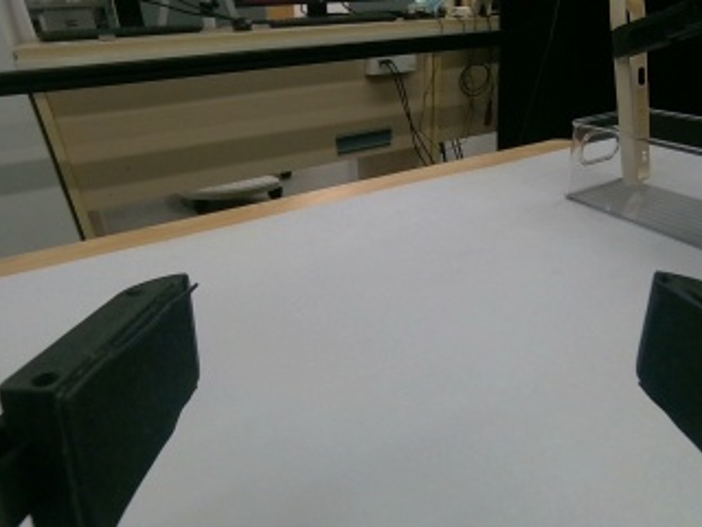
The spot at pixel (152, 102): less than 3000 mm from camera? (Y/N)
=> Y.
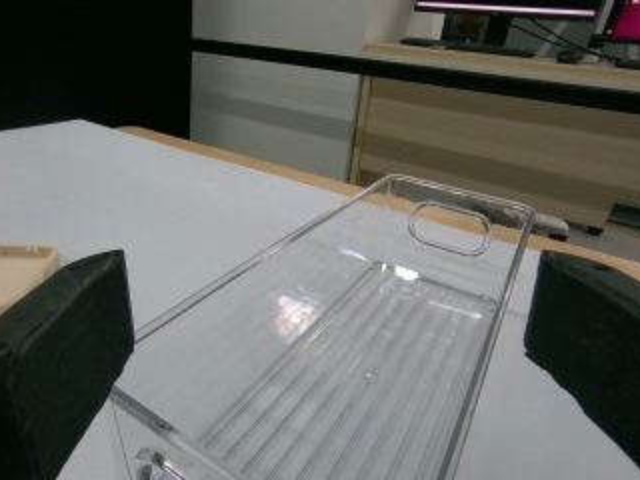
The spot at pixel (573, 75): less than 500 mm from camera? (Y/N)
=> N.
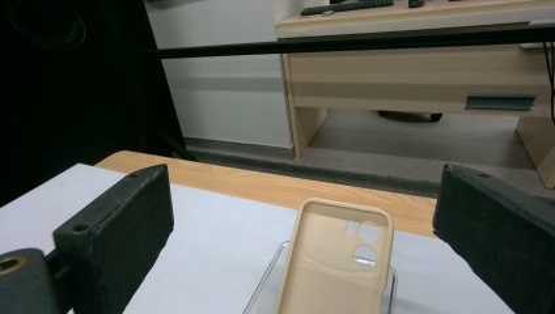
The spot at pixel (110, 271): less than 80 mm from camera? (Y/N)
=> Y.
